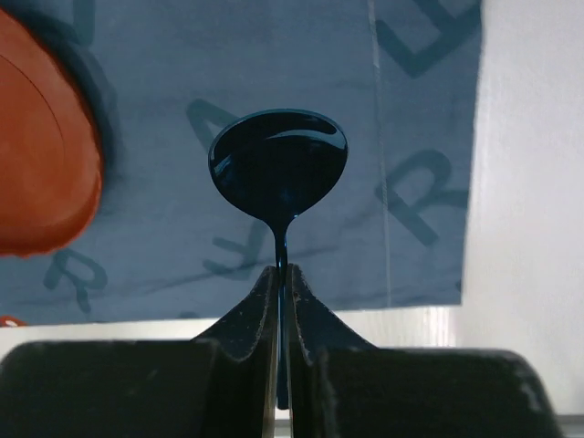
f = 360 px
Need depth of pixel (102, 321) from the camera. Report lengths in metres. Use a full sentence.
Relative to the camera, pixel (102, 321) sits at a depth of 0.308 metres.
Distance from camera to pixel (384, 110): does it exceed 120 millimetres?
yes
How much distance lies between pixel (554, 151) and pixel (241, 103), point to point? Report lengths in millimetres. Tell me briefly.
Straight-line distance, pixel (554, 151) to pixel (241, 103): 176 millimetres.
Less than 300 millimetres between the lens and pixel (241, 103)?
yes
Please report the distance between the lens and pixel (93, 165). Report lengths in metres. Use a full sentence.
The z-distance from the camera to pixel (93, 165) is 0.224 metres.
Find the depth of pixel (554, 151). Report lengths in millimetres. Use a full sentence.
In camera coordinates, pixel (554, 151) has a depth of 196 millimetres.
